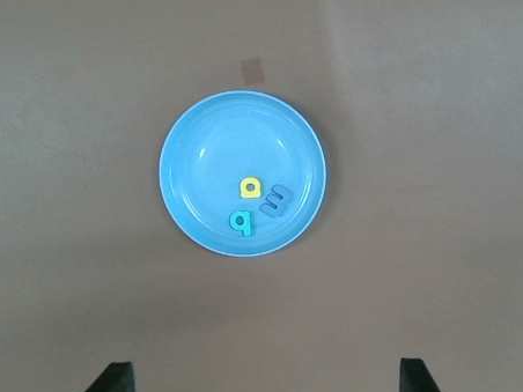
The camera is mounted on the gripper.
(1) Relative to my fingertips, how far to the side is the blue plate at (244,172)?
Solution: Roughly 5.5 cm left for the blue plate at (244,172).
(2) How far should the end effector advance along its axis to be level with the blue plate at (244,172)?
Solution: 39.3 cm from the fingertips.
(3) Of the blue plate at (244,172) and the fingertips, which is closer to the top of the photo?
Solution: The blue plate at (244,172) is nearer the top of the photo than the fingertips.
